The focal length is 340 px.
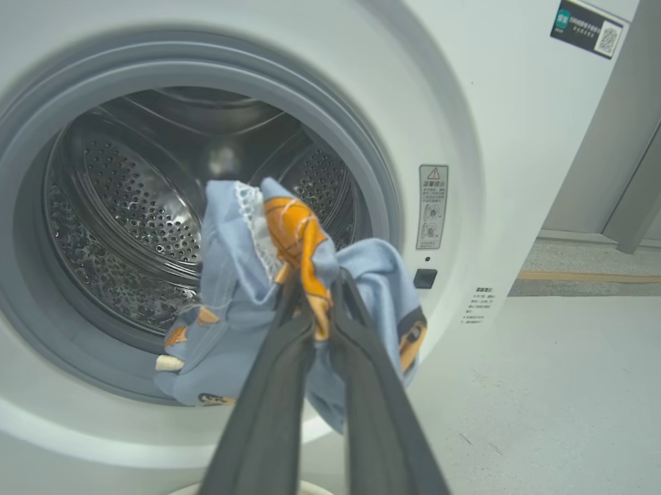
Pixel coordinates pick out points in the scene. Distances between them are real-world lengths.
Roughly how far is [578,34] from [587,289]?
140.4 cm

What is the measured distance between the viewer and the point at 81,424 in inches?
12.96

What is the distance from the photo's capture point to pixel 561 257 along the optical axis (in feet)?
4.570

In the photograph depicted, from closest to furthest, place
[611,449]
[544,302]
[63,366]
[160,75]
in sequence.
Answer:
[160,75] → [63,366] → [611,449] → [544,302]

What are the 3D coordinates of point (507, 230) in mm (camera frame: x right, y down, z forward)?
(168, -16, 319)

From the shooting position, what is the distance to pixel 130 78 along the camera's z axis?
0.199 metres

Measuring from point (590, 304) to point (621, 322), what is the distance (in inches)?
4.60

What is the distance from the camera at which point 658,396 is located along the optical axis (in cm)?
91.6

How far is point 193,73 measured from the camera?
0.207 m

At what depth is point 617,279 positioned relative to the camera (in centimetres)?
131.7

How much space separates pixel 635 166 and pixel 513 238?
1560 mm

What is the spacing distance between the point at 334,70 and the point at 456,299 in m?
0.244

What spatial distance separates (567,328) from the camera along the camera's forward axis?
1.144 m

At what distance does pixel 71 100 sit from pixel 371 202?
0.707 feet

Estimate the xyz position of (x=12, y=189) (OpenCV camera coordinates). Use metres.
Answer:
(-0.207, -0.038, 0.213)

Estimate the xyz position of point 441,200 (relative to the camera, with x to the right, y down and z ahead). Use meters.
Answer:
(0.098, -0.041, 0.296)

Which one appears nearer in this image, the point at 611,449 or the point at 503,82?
the point at 503,82

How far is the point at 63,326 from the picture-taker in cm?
30.8

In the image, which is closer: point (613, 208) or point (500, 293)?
point (500, 293)

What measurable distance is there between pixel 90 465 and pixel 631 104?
1794mm

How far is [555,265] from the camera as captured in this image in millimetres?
1335

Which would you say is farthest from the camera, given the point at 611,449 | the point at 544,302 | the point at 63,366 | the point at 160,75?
the point at 544,302

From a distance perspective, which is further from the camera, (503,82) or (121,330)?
(121,330)
